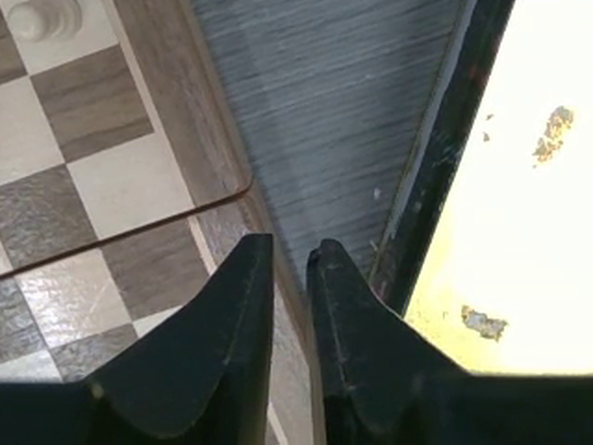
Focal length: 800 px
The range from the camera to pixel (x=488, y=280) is 28.9 cm.
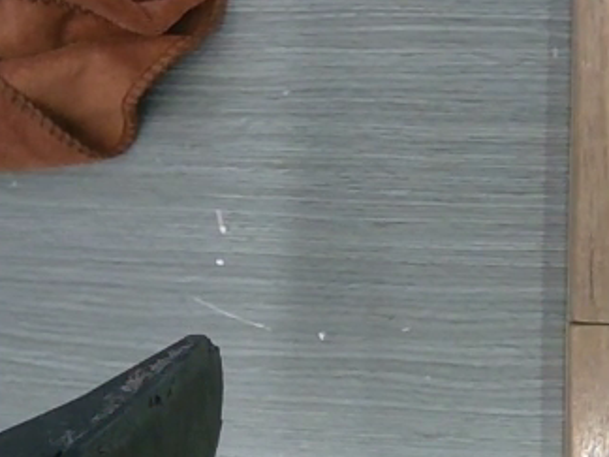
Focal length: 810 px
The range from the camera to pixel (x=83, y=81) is 36.0 cm.
